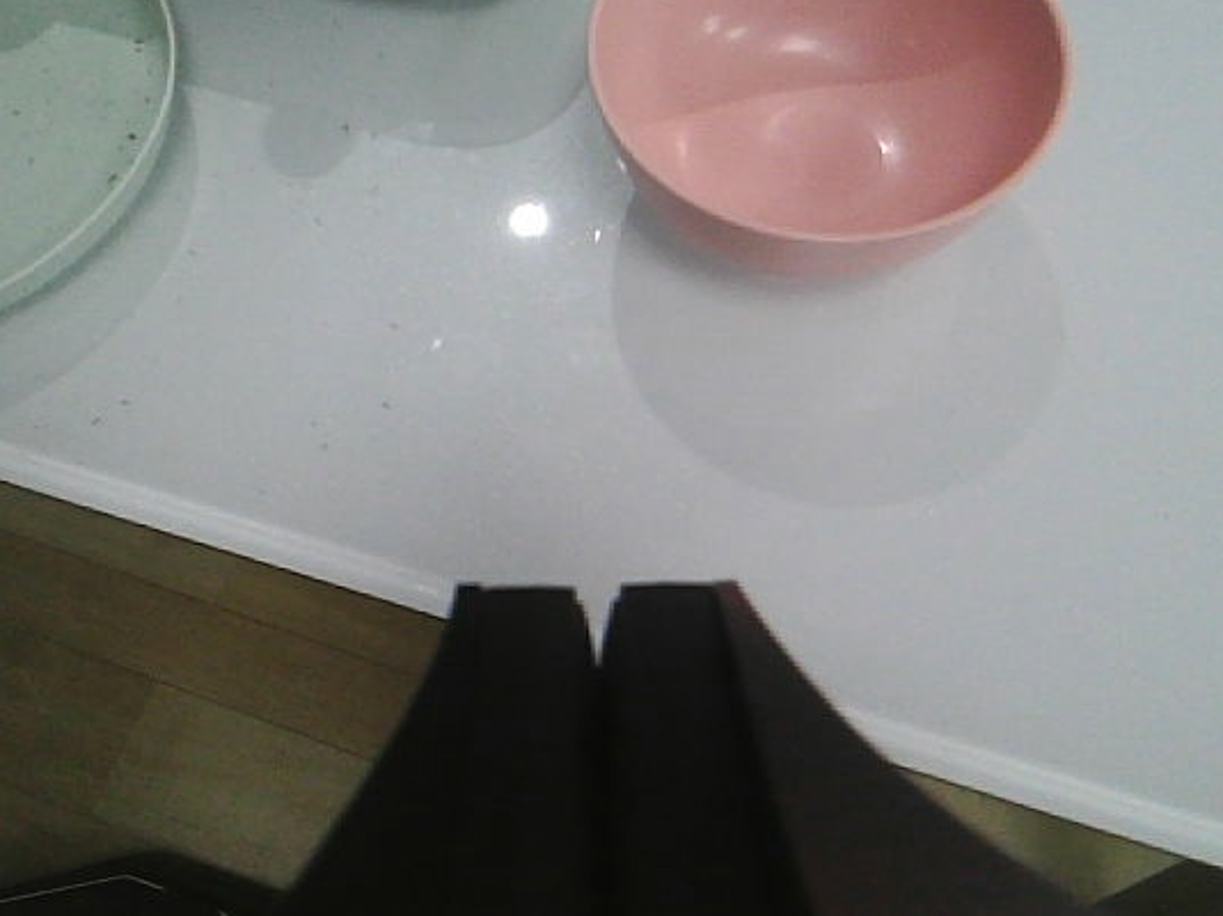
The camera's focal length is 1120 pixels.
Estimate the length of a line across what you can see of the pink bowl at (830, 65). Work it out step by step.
True size ~ 13.1 cm
Edges: (592, 74), (1063, 74)
Size in the image = 1063 - 592 = 471 px
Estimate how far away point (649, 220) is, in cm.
36.6
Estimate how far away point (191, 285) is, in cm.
35.7
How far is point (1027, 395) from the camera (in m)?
0.332
